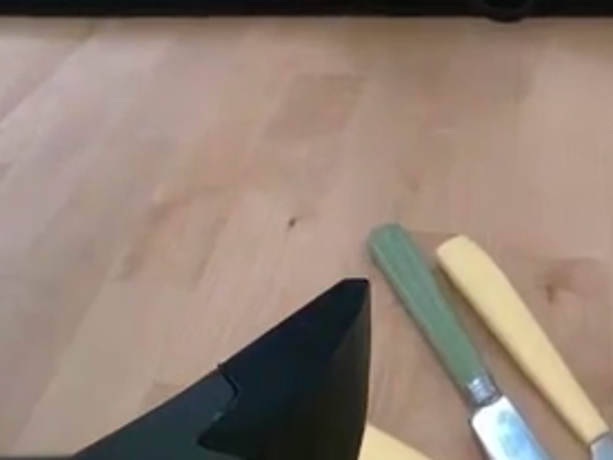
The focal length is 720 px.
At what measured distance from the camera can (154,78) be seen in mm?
482

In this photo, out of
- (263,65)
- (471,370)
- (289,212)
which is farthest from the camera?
(263,65)

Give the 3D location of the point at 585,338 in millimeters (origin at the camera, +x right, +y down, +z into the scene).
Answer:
(114, 45, 283)

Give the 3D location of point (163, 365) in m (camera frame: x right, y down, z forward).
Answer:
(-0.059, 0.057, 0.323)

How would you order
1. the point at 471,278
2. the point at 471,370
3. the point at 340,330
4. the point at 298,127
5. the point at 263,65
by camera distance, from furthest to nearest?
the point at 263,65 → the point at 298,127 → the point at 471,278 → the point at 471,370 → the point at 340,330

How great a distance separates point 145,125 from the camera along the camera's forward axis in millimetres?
448

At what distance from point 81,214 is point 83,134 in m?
0.072

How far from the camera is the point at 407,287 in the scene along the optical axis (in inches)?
12.29

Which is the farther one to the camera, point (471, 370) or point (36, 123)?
point (36, 123)

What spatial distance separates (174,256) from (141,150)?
0.308 ft

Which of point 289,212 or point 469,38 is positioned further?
point 469,38

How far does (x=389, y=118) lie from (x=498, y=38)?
0.329 ft

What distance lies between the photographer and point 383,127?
0.403 meters

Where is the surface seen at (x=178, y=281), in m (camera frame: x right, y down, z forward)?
(-0.058, 0.024, 0.355)

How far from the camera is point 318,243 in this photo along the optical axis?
352 mm

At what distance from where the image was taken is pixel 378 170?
380 millimetres

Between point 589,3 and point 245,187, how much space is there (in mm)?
249

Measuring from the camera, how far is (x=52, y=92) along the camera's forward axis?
49.3 cm

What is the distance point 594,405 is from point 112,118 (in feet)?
1.077

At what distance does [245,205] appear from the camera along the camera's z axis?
38.1 centimetres

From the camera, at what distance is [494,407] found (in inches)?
10.44

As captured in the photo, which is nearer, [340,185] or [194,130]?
[340,185]

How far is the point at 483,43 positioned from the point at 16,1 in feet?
1.162
